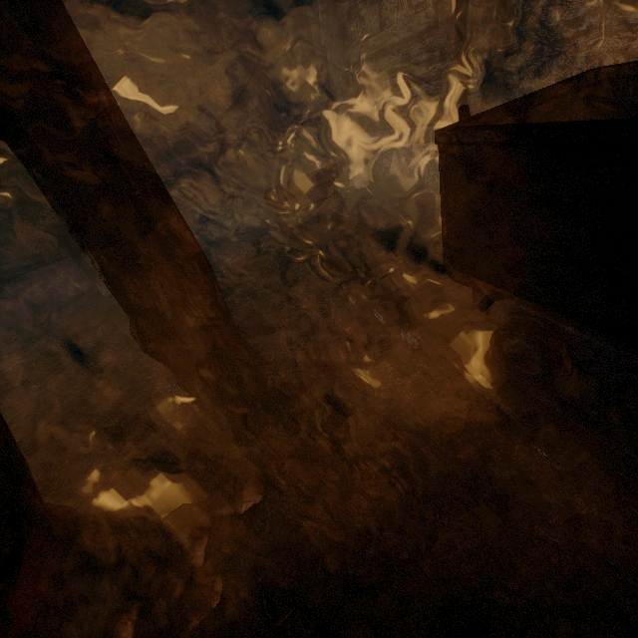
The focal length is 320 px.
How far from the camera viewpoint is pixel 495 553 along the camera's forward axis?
4.28 ft

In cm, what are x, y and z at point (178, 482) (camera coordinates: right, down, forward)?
(-95, 112, 217)

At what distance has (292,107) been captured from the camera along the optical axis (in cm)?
637

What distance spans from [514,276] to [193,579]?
2138 millimetres

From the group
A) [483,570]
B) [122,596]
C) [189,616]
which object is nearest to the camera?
[483,570]

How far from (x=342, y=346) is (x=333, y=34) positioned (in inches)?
236

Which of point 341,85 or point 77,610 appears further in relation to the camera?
point 341,85

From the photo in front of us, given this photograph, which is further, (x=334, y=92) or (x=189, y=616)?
(x=334, y=92)

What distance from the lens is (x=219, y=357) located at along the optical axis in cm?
223

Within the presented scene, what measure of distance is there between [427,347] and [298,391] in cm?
110

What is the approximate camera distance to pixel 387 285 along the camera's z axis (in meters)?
3.21

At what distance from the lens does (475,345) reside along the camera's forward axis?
2158 millimetres

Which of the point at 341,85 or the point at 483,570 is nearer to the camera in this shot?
the point at 483,570

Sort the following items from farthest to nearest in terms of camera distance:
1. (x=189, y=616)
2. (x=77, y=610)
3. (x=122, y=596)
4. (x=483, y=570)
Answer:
1. (x=122, y=596)
2. (x=189, y=616)
3. (x=77, y=610)
4. (x=483, y=570)

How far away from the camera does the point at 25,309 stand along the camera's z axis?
5.86 m

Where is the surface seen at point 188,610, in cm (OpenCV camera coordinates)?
(-62, 140, 153)

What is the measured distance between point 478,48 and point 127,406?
514 centimetres

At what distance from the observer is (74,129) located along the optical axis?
4.66 ft

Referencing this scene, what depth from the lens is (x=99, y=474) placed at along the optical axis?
2.50 m

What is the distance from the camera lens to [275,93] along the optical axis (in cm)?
604

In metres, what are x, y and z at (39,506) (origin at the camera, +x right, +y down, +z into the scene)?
(-1.12, 0.75, 1.28)

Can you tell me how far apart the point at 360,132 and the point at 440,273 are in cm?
494

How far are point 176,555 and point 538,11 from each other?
5.92 m
